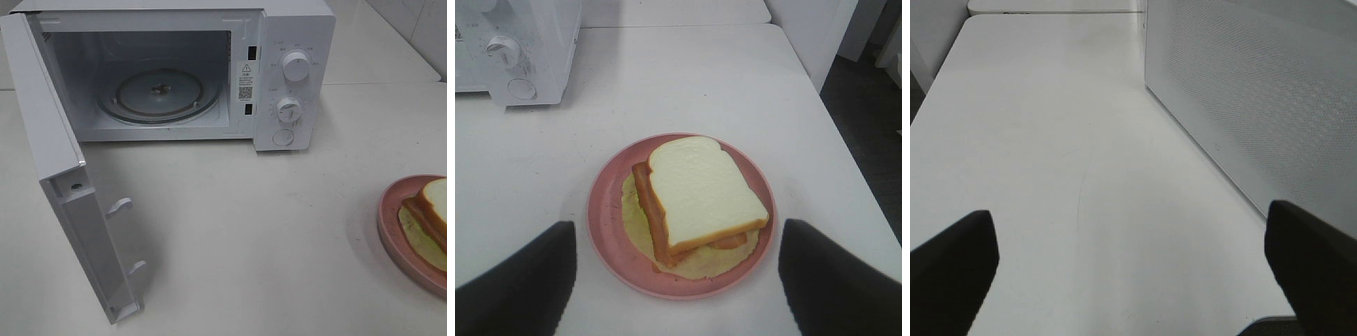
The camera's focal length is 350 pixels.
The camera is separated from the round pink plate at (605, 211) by 405 millimetres.
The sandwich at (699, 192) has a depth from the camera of 373 millimetres.
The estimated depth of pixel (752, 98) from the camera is 559 millimetres.
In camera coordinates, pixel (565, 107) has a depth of 535 millimetres.
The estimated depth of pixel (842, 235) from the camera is 401 millimetres.
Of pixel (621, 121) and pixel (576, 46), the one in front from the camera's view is pixel (621, 121).
